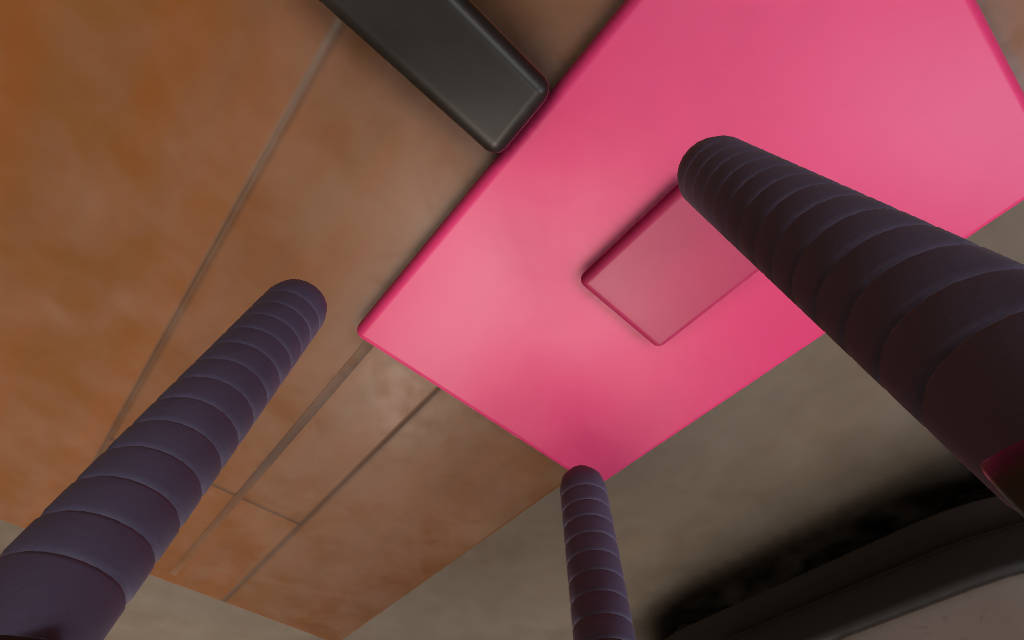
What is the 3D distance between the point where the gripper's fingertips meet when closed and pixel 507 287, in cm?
8.9

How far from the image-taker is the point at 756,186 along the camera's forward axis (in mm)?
76

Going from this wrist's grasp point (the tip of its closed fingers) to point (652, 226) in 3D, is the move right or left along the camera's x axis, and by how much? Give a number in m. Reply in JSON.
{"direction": "right", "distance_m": 0.058}

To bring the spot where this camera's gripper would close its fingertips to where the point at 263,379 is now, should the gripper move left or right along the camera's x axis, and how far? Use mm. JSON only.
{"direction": "left", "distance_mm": 58}

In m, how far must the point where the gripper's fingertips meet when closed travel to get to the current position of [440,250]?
0.093

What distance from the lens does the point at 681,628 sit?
50.2cm

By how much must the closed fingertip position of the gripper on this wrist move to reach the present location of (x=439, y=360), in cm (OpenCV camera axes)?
(-4.4, 1.9, 11.0)

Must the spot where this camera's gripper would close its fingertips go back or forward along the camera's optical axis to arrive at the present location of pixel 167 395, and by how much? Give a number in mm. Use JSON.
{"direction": "back", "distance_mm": 56}

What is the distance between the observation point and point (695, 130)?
0.188 meters

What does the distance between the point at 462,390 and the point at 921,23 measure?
0.252 metres

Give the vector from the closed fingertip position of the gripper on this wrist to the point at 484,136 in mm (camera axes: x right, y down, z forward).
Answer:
(-15, -77, 41)

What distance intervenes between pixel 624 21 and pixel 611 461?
0.237 meters

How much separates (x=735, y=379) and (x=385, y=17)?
0.788 feet

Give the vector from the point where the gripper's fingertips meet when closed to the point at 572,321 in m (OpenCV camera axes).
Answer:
(0.027, -0.003, 0.096)

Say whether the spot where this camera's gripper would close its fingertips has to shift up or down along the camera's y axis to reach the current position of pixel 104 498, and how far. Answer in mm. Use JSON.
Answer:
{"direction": "down", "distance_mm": 22}

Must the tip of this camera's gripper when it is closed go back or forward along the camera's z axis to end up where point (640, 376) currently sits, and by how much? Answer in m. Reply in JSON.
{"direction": "forward", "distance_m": 0.114}

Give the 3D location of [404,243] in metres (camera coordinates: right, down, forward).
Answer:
(-0.054, -0.038, 0.227)

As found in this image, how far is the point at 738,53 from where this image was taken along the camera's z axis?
0.568ft

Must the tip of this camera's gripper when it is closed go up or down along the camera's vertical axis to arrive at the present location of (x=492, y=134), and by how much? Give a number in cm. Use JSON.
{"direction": "up", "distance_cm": 7.8}

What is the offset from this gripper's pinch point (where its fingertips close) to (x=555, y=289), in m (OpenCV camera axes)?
(0.017, -0.019, 0.086)
